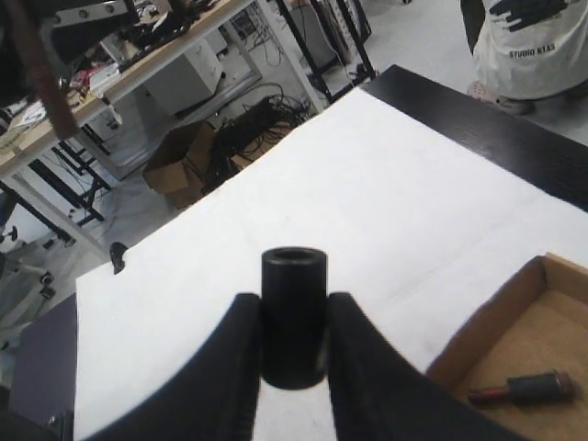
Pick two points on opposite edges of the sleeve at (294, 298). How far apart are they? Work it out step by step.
Physical size: about 3.5 cm
Edge pixels: (294, 247), (294, 390)
Size in pixels = 390 - 247 = 143 px
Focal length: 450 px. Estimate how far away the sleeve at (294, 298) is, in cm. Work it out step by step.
Distance = focal length * physical size / size in pixels = 450 * 3.5 / 143 = 11.0 cm
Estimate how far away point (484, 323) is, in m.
0.372
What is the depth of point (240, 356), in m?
0.084
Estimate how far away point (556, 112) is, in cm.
154.1
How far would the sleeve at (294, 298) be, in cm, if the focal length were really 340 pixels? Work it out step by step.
Distance = focal length * physical size / size in pixels = 340 * 3.5 / 143 = 8.3 cm
